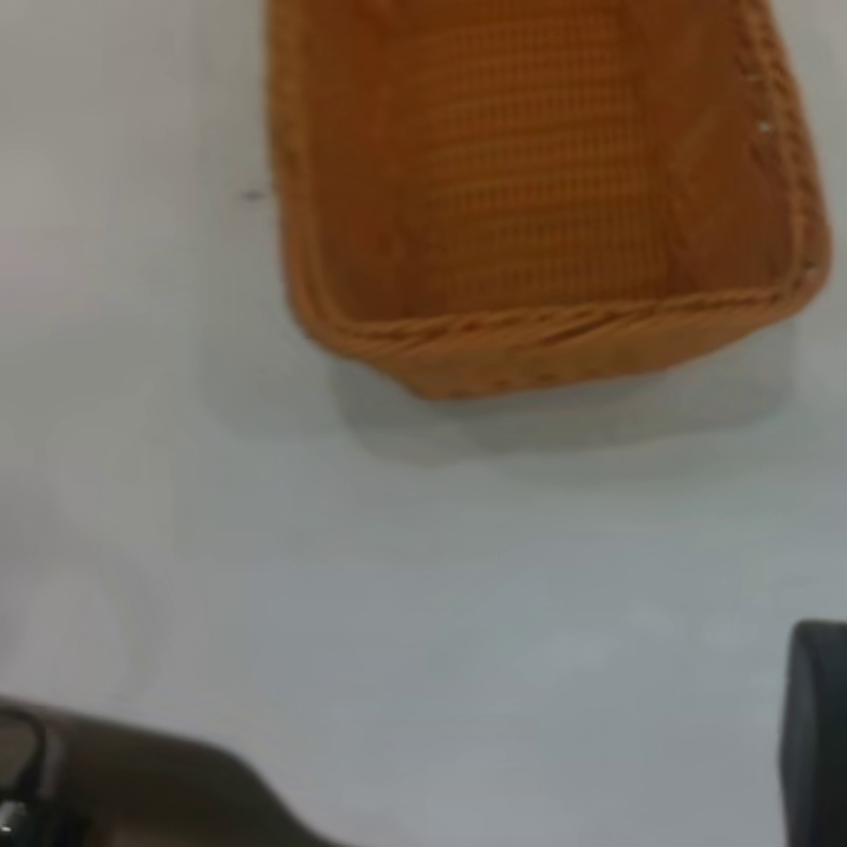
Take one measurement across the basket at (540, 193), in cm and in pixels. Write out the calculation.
Physical size ≈ 20.1 cm
Opposite edges: (281, 199), (821, 199)
Apparent size = 821 - 281 = 540 px
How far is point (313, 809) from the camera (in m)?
0.41
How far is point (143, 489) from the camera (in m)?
0.45
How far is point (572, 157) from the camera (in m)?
0.51
